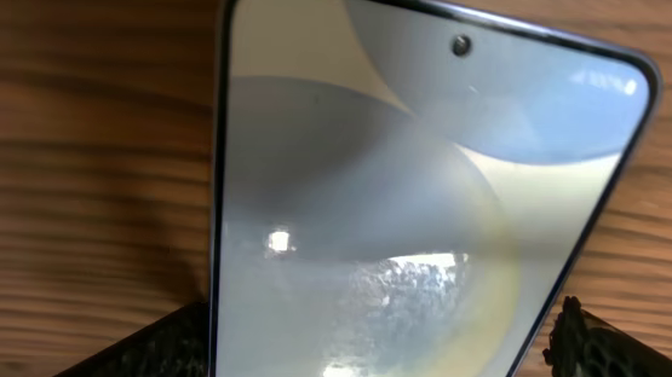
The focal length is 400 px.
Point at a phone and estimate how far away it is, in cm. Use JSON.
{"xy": [412, 198], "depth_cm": 8.1}
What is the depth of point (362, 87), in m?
0.071
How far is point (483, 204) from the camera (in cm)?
8.3
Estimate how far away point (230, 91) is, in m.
0.072
